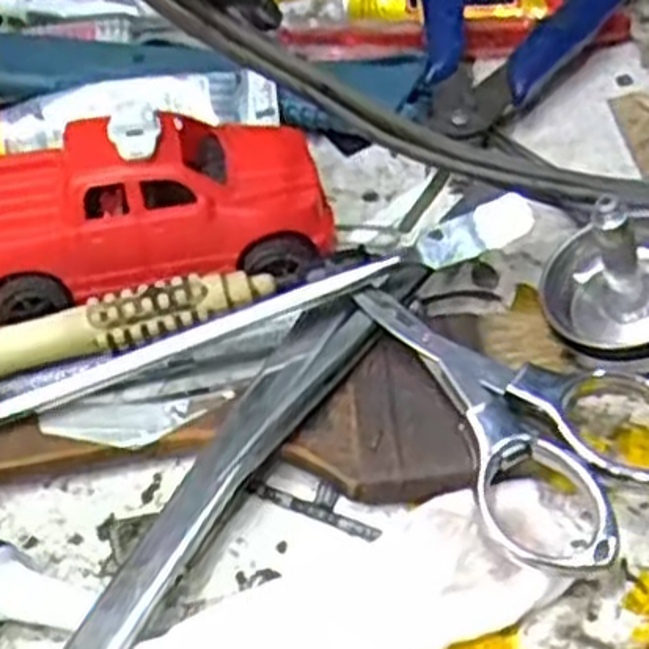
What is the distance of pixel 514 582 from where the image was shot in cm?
20.7

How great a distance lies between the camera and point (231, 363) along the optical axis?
0.849ft

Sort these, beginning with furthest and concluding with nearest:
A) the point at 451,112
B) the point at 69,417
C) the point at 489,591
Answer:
the point at 451,112, the point at 69,417, the point at 489,591

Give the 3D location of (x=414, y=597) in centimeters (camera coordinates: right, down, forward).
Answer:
(1.8, 5.6, 20.9)

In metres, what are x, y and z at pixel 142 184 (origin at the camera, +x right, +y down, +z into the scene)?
(-0.043, -0.033, 0.249)

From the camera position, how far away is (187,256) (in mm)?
256

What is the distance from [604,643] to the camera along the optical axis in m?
0.202

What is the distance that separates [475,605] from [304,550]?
4.0 cm

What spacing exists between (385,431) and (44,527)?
0.080 meters

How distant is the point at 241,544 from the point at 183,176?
0.287 feet

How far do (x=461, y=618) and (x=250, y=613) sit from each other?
0.044 meters

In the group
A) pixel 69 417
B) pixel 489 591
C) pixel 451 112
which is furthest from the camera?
pixel 451 112

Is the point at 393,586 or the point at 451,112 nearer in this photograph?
the point at 393,586

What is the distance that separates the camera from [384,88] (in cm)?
31.4

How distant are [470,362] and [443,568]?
0.047 m

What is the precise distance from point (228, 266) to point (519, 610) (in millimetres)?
110

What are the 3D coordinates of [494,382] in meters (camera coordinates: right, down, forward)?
(0.037, 0.013, 0.226)

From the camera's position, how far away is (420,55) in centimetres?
31.6

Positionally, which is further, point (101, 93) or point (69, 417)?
point (101, 93)

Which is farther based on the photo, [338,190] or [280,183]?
[338,190]

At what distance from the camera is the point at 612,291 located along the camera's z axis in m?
0.247

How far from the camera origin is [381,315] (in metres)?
0.241

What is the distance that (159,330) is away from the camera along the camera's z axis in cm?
24.9
